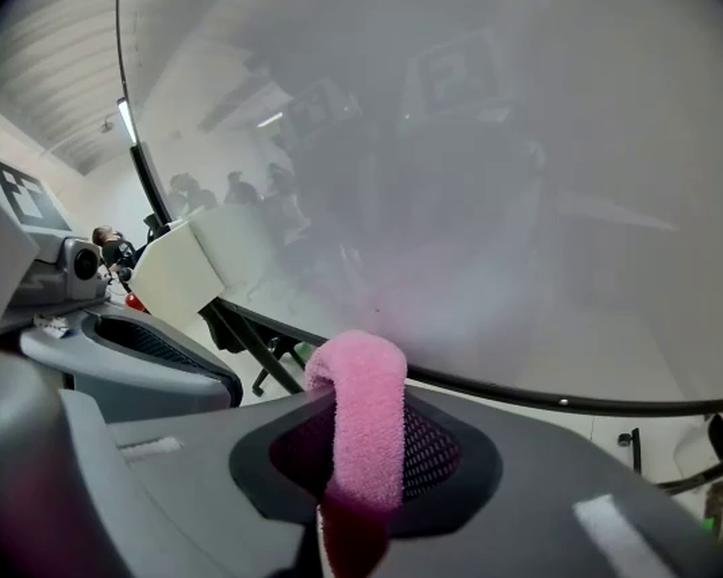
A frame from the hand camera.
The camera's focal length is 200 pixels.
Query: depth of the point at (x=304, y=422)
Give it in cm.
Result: I'd estimate 6.8 centimeters.
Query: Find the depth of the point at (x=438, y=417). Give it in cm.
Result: Close to 7.1 centimeters.
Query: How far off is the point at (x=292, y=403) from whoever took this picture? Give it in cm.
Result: Depth: 7.9 centimeters.
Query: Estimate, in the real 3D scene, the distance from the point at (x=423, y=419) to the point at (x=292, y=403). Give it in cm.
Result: Just about 5.5 centimeters.
